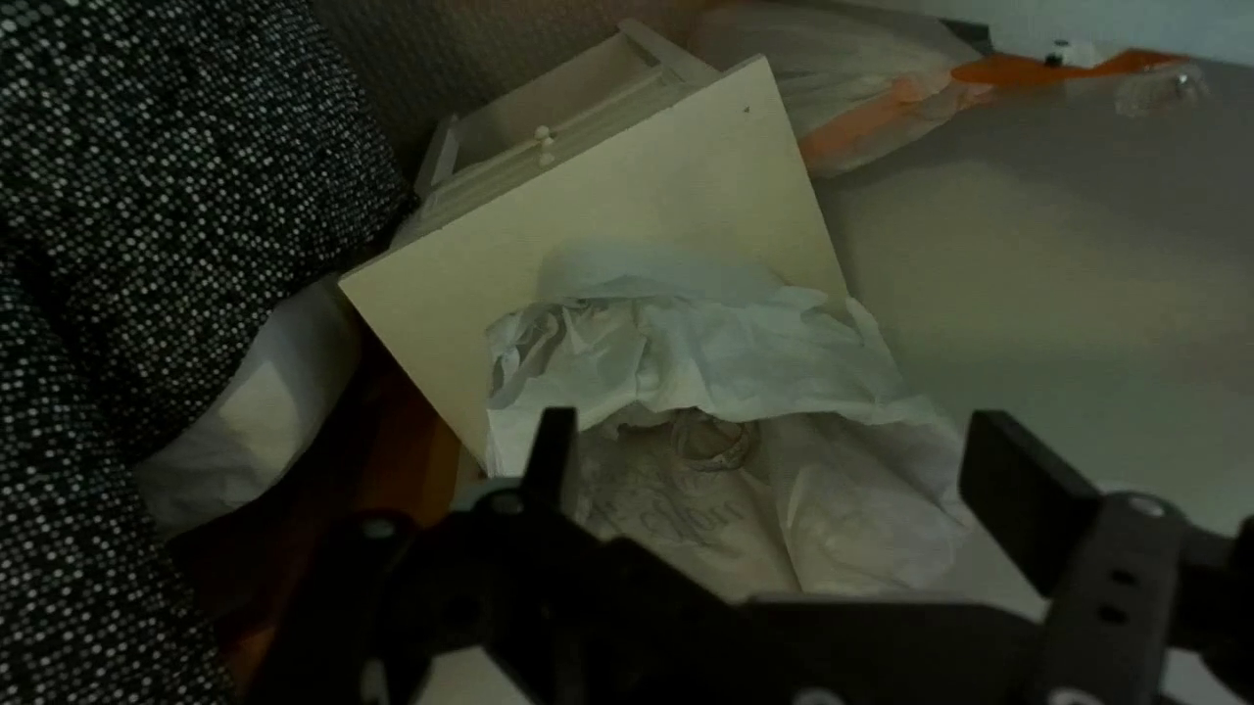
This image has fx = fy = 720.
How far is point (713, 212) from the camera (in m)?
0.623
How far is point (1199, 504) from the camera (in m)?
0.465
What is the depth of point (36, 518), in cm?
44.1
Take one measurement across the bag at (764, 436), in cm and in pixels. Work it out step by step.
Physical span ≈ 30.2 cm
Edges: (513, 313), (964, 535)
Span in pixels = √((964 − 513)² + (535 − 313)²) = 503 px
